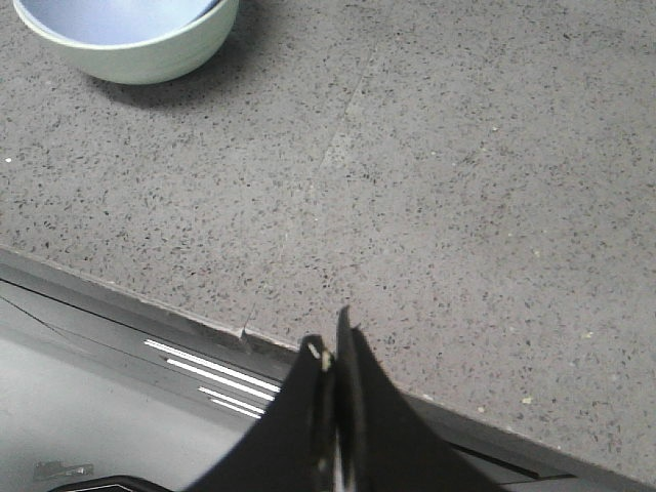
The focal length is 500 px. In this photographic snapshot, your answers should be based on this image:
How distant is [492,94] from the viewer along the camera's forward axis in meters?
0.320

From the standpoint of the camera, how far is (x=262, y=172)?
0.967 ft

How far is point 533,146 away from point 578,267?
0.261ft

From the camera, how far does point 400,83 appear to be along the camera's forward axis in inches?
12.82

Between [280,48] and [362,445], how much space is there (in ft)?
1.031

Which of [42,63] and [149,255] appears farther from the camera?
[42,63]

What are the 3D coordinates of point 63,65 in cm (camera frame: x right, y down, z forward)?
(-17.9, -11.3, 33.7)

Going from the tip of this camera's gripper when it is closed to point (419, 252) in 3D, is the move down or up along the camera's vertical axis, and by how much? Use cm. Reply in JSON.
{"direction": "up", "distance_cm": 2.2}

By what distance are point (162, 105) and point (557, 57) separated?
0.849ft

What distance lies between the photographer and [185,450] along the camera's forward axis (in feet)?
3.688

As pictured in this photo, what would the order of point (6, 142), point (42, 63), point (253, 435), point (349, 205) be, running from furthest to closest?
point (42, 63), point (6, 142), point (349, 205), point (253, 435)

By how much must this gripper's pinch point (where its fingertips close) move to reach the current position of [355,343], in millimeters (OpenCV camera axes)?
(4, -9, -11)

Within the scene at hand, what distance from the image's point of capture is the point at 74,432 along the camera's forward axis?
115.3cm

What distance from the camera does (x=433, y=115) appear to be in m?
0.312

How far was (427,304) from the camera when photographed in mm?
256

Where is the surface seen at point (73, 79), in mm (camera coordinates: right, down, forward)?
(-168, -102, 330)

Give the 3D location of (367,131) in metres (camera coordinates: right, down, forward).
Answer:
(0.022, -0.063, 0.307)

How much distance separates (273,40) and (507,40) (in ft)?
0.523

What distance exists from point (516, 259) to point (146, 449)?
110.5 centimetres

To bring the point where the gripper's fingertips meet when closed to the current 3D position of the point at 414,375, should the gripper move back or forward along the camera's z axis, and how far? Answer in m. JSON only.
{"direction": "forward", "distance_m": 0.122}

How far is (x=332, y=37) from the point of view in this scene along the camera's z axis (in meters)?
0.345

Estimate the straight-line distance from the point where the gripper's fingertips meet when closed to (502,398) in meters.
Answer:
0.147

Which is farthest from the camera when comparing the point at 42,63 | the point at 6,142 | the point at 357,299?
the point at 42,63

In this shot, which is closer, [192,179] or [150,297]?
[150,297]

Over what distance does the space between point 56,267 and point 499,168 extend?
9.90 inches

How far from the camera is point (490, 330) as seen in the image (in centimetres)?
24.9

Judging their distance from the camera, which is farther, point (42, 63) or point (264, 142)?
point (42, 63)
